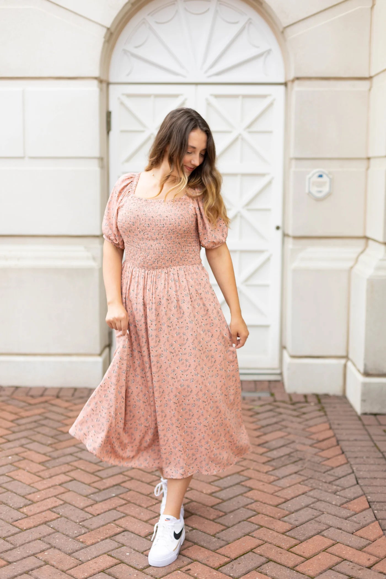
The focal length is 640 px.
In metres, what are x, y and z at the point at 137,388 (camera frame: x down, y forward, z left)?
(0.46, 2.98, 0.26)

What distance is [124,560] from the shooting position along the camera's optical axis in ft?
9.37

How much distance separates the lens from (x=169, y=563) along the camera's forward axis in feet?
9.29

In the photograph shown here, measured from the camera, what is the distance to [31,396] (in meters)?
5.12

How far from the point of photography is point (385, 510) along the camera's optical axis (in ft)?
11.0

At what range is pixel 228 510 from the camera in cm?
336

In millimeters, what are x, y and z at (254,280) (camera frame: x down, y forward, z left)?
(-79, 5496, -525)

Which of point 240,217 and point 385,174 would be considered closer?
point 385,174

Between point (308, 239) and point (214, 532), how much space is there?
2.72 metres

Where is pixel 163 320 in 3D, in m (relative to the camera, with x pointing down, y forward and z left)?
(0.14, 2.88, 0.13)

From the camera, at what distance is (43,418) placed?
4.65 m

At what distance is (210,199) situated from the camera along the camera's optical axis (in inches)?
114

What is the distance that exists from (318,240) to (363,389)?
1244 millimetres

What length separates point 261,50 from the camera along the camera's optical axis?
5.21 m

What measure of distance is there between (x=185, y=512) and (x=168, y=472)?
1.61ft

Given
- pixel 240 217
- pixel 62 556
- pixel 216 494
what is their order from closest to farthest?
pixel 62 556 < pixel 216 494 < pixel 240 217

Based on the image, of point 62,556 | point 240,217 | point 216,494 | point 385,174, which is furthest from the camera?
point 240,217

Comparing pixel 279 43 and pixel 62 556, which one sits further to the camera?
pixel 279 43

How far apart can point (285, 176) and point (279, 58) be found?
956mm

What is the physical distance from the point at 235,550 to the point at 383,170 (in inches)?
115

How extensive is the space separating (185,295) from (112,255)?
43 cm

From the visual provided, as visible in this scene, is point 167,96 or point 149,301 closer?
point 149,301

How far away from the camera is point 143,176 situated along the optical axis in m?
3.03
